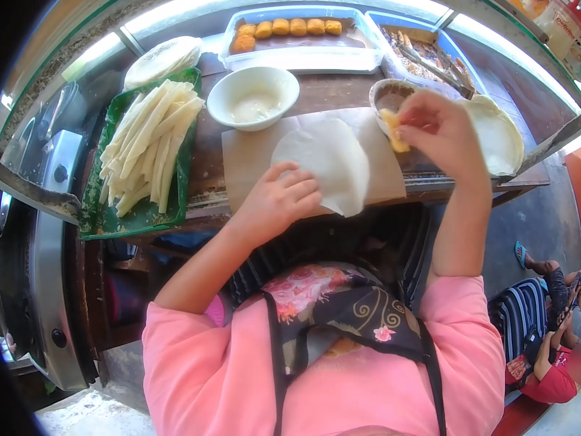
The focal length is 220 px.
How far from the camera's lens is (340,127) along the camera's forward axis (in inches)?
13.14

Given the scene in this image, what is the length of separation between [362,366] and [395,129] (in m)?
0.262

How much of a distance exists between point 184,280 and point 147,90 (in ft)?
1.384

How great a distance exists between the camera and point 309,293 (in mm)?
286

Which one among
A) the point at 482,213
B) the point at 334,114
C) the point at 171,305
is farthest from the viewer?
the point at 334,114

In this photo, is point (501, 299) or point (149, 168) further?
point (501, 299)

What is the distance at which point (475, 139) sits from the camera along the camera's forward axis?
153mm

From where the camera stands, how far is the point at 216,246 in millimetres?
301

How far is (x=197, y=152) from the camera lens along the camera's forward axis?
370 mm

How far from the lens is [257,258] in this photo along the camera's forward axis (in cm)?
52.5

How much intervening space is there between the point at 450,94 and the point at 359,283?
48.0 centimetres

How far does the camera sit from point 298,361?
195 millimetres

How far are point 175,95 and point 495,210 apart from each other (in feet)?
6.299

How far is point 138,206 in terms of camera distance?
34.1 centimetres

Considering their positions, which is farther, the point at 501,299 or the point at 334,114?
the point at 501,299

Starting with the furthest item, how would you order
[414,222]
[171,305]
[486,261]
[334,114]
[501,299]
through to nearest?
[486,261] > [501,299] > [414,222] > [334,114] > [171,305]

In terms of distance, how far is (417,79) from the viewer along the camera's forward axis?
1.168 ft

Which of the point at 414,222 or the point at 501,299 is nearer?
the point at 414,222

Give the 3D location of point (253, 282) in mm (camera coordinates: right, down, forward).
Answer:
(-88, 147, 496)

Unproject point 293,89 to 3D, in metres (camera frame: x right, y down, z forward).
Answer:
(-0.001, -0.222, 0.341)

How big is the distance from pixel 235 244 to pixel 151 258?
611mm

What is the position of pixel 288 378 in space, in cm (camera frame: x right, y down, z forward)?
(-0.8, 15.7, 17.8)

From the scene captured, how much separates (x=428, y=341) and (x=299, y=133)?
0.371 metres
